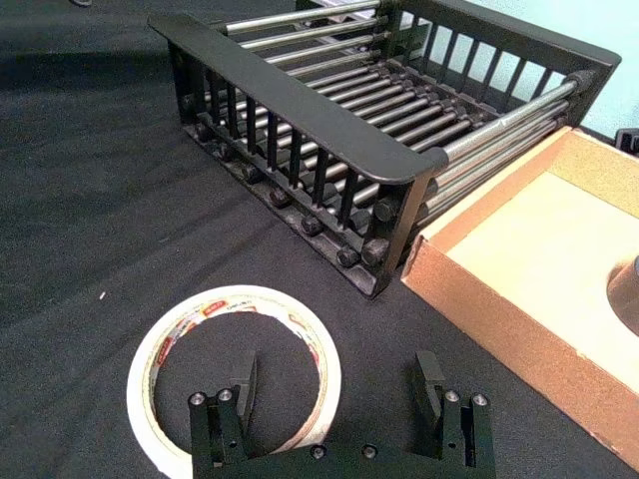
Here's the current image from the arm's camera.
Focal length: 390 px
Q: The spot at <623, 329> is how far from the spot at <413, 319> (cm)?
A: 12.2 centimeters
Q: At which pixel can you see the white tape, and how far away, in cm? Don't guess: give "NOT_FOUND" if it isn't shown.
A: <161, 344>, 18.2 centimeters
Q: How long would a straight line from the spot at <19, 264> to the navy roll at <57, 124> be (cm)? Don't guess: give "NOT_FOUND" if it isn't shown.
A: NOT_FOUND
